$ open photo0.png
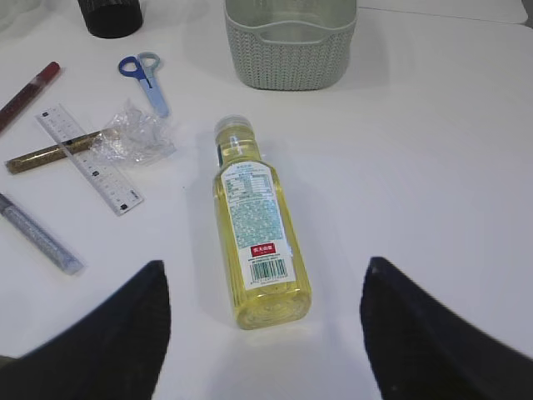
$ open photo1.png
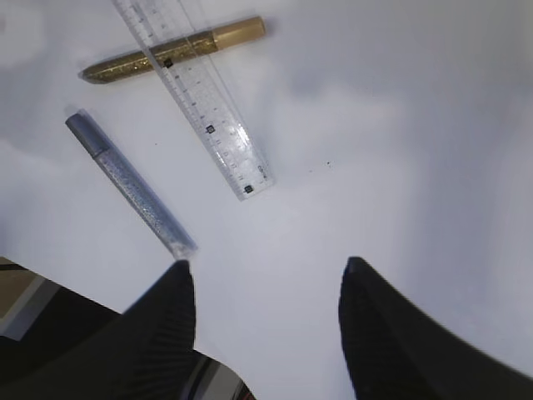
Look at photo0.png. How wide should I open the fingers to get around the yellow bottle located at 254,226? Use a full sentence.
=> Edge to edge, the yellow bottle located at 254,226 spans 0.060 m.
